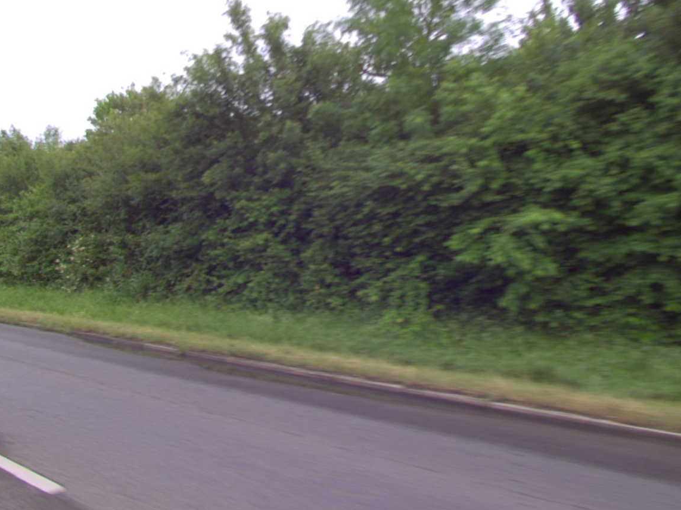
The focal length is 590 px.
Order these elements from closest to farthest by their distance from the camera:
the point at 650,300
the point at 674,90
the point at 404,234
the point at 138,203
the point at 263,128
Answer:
the point at 674,90 → the point at 650,300 → the point at 404,234 → the point at 263,128 → the point at 138,203

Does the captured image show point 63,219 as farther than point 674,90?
Yes

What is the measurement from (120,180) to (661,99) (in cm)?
1415

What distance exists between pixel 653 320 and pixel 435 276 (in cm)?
359

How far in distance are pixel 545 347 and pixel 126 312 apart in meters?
10.3

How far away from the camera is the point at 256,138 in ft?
50.4

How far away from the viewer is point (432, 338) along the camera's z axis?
398 inches

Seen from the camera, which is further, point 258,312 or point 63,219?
point 63,219

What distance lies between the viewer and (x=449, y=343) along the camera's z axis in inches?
389

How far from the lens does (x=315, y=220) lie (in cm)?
1395

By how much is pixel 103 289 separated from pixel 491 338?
12.6 meters

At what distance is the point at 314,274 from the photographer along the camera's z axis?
13.2 metres

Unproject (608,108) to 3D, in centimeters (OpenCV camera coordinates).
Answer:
(440, -238, 1034)

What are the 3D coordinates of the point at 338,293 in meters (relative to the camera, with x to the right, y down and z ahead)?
(-0.07, 0.81, 13.00)

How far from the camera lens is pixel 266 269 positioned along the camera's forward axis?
13.7 metres

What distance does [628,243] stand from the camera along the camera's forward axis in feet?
38.1

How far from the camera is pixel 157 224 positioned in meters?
17.3

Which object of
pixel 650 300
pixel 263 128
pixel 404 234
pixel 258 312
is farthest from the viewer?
pixel 263 128

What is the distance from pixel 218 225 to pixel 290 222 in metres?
2.37

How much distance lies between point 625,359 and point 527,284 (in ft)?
7.45

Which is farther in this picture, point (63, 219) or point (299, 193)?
point (63, 219)

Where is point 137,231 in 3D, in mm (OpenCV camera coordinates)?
(-6222, -682, 17670)

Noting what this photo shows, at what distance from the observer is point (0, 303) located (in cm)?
1767
